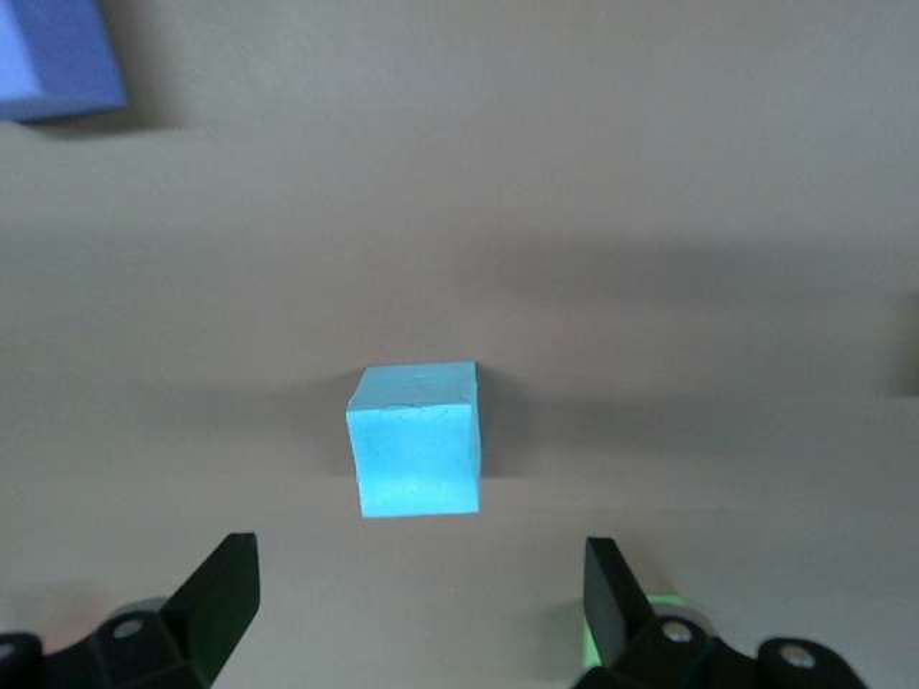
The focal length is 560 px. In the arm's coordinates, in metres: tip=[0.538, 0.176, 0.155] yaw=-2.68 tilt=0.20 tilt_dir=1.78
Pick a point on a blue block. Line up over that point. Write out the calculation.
Blue block: at (412, 415)
Going straight down, the gripper lands at: (449, 402)
Error right in the picture ≈ -0.017 m
Error up in the picture ≈ -0.005 m
Picture right, in the arm's axes = (cos(yaw), sin(yaw)) = (cos(-2.68), sin(-2.68)) = (-0.895, -0.445)
Picture up, in the arm's axes = (-sin(yaw), cos(yaw)) = (0.445, -0.895)
Move = error right · picture right + error up · picture up = -0.017 · (-0.895, -0.445) + (-0.005) · (0.445, -0.895) = (0.013, 0.012) m
Goal = tip + move = (0.538, 0.176) + (0.013, 0.012) = (0.551, 0.188) m
Distance to move = √(0.013² + 0.012²) = 0.018 m
Lined up before the move (within 0.02 m)? 0.018 < 0.02, so yes
